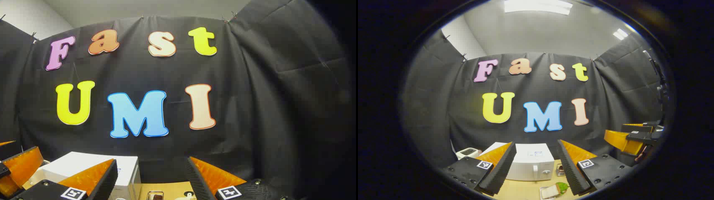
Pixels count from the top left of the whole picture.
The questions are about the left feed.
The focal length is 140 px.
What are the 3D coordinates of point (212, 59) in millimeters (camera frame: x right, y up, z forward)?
(248, 322, 882)

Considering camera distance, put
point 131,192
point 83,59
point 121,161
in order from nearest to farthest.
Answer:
point 131,192, point 121,161, point 83,59

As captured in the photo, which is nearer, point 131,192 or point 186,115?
point 131,192

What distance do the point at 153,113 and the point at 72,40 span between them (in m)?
0.880

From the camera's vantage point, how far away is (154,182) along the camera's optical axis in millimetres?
690

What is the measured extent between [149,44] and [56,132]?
935 millimetres

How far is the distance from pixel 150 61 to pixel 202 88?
0.371m

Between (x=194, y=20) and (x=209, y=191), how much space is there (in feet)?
3.882

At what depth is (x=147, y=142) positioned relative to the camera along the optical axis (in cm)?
72.5

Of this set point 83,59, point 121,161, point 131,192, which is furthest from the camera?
point 83,59

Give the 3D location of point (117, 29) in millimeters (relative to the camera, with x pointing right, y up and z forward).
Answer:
(-403, 588, 770)

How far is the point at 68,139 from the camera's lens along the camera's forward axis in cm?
60.4

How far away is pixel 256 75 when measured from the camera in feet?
2.470

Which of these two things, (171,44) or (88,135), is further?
(171,44)

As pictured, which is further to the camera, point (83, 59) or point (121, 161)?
point (83, 59)

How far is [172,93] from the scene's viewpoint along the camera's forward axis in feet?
2.612

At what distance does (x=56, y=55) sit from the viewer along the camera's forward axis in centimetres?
62.6

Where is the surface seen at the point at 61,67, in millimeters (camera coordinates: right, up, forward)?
(-785, 271, 638)

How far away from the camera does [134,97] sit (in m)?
0.746

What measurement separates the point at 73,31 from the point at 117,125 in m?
0.923

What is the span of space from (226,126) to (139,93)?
0.592 metres

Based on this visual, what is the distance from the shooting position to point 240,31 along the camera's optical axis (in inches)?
32.65

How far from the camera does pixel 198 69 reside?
2.800ft
